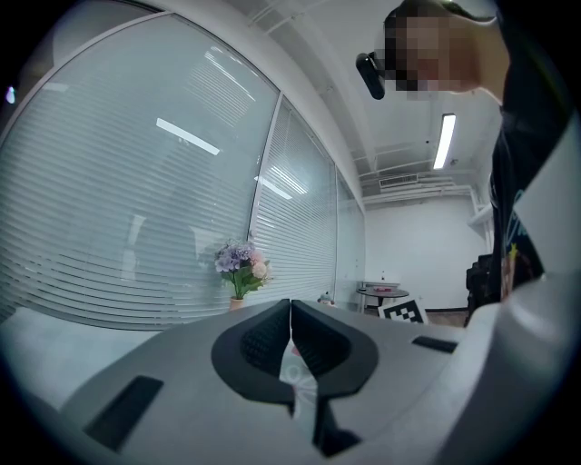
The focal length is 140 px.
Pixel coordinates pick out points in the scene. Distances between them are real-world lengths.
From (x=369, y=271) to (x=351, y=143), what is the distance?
290.8 centimetres

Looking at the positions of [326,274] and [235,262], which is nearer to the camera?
[235,262]

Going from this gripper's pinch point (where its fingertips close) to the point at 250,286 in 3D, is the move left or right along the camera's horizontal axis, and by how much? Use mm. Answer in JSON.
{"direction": "left", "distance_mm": 137}

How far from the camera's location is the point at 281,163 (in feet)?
2.73

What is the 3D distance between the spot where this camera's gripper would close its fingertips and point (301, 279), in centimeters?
83.9

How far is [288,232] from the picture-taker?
2.710 ft

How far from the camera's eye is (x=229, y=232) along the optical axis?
0.52m

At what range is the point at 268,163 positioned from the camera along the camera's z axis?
73.0 cm

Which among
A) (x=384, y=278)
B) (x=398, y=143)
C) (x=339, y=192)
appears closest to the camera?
(x=339, y=192)

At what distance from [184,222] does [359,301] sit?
3.05 m

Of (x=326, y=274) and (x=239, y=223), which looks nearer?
(x=239, y=223)

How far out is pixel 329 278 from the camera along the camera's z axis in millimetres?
1260

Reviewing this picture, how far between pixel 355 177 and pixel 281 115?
2372mm

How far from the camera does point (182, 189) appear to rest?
15.05 inches

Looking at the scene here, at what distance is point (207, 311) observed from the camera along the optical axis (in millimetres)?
416

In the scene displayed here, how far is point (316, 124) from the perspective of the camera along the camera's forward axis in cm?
129.9

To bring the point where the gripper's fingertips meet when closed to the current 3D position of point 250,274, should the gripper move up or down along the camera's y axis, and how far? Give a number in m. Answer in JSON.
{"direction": "down", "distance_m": 0.081}

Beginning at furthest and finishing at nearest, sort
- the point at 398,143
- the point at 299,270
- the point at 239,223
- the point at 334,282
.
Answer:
1. the point at 398,143
2. the point at 334,282
3. the point at 299,270
4. the point at 239,223

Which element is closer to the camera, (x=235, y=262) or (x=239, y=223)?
(x=235, y=262)

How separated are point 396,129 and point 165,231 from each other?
3.34 m

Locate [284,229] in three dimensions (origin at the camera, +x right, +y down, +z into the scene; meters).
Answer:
(-0.034, -0.012, 0.802)

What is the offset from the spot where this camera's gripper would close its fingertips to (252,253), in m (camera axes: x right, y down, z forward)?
(-0.125, 0.017, 0.306)

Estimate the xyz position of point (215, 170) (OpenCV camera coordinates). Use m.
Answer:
(-0.299, -0.245, 0.482)

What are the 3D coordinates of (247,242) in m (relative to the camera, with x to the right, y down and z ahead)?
(-0.138, 0.037, 0.428)

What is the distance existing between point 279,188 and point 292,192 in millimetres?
136

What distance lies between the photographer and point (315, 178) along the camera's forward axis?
3.943 ft

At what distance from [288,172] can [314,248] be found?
60.6 centimetres
